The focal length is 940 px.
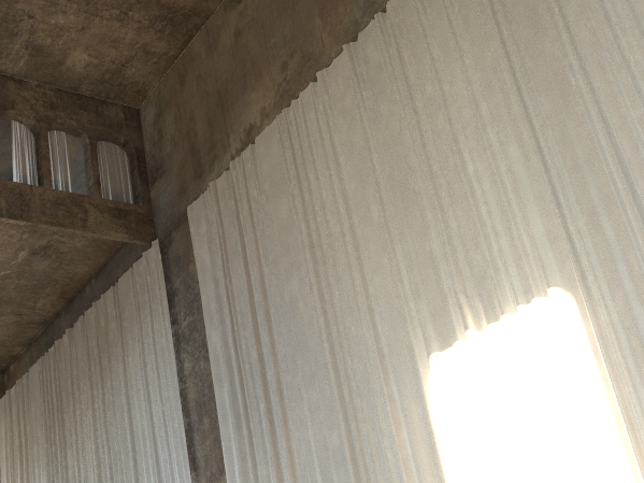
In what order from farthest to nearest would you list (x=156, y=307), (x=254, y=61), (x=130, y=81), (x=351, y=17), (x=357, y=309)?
(x=130, y=81) > (x=156, y=307) > (x=254, y=61) > (x=351, y=17) > (x=357, y=309)

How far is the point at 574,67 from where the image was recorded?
362 inches

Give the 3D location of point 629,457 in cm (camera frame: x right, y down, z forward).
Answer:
(257, 182, 807)

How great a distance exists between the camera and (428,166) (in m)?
10.5

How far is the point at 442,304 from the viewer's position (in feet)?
32.9

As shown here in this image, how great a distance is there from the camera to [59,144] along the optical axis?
15854mm

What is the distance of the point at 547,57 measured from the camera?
31.1ft

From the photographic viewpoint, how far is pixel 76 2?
14388 millimetres

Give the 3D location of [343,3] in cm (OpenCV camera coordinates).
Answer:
(26, -304, 1251)

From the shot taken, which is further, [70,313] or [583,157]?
[70,313]

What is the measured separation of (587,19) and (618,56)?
1.83 feet

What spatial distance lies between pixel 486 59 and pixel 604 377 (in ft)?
11.7

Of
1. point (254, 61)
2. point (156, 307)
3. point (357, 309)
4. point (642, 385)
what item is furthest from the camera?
point (156, 307)

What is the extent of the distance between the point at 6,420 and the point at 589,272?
1466 cm

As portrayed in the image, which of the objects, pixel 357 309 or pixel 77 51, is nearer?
pixel 357 309

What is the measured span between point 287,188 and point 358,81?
174 centimetres

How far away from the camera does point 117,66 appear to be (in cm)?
1583

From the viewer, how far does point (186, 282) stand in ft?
48.2

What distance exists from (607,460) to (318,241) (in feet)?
15.8

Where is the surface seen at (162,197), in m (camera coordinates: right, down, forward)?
(-2.66, -0.74, 15.72)

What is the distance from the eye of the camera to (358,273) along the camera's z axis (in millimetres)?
11103

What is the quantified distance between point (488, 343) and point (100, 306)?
9109 mm

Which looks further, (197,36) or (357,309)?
(197,36)
